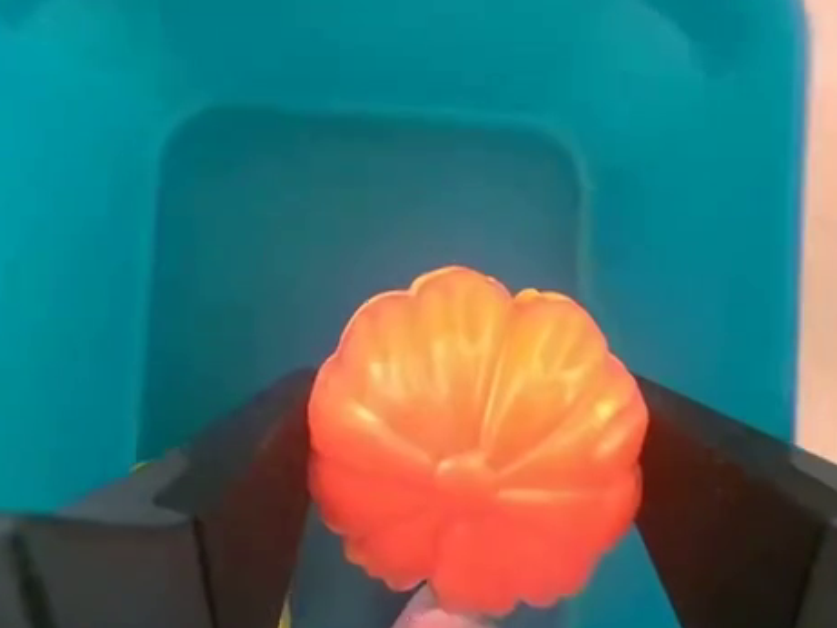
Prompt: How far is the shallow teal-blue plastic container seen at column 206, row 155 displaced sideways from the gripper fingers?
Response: 5.7 centimeters to the left

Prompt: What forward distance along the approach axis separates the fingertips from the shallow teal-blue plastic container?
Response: 5.5 centimeters

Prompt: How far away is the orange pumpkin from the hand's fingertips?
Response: 2.6 centimeters

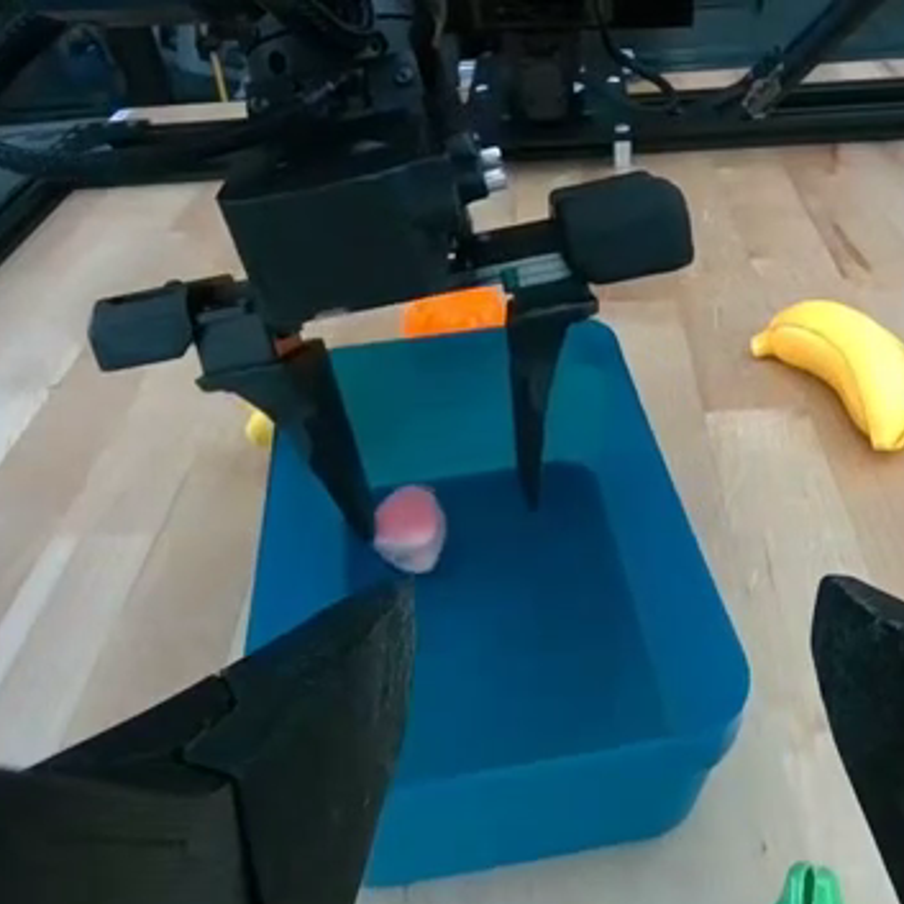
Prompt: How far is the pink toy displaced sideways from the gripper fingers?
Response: 6.0 centimeters to the left

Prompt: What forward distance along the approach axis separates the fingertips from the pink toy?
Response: 18.3 centimeters

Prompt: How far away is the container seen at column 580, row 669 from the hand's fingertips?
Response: 17.8 centimeters

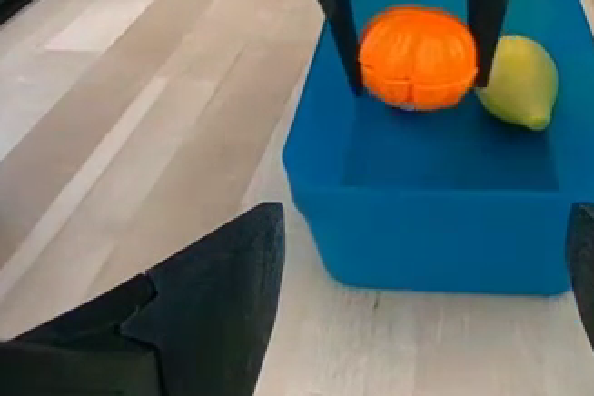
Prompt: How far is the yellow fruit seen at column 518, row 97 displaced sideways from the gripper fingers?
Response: 6.1 centimeters to the right

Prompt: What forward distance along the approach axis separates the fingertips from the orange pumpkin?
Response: 14.3 centimeters

